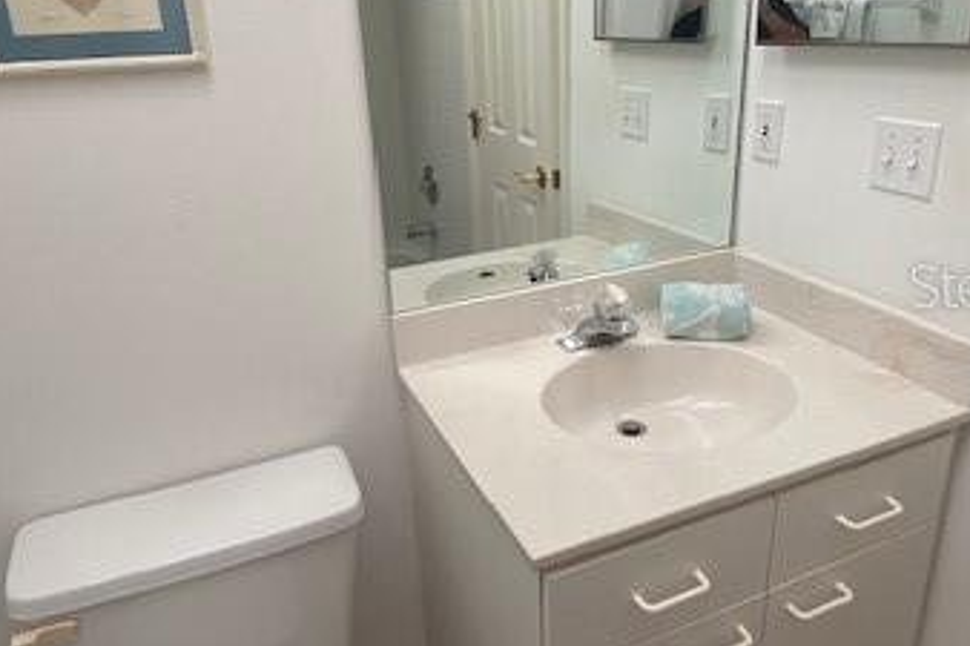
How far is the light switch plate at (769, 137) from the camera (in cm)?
143.2
